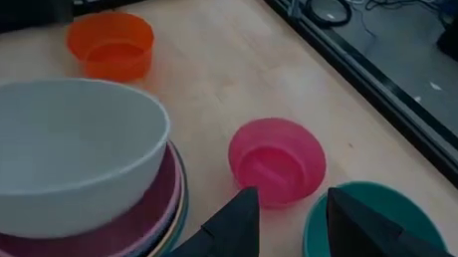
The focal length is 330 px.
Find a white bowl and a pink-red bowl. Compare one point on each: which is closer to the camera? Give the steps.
White bowl: at (50, 170), depth: about 25.1 cm
Pink-red bowl: at (276, 150), depth: about 44.5 cm
Compare the depths: 25.1 < 44.5
Answer: white bowl
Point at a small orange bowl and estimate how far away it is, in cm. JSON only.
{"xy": [110, 36], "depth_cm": 50.9}
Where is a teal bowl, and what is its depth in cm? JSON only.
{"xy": [381, 198], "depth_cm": 36.0}
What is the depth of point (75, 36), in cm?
47.1
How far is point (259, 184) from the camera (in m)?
0.412
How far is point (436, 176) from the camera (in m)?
0.465
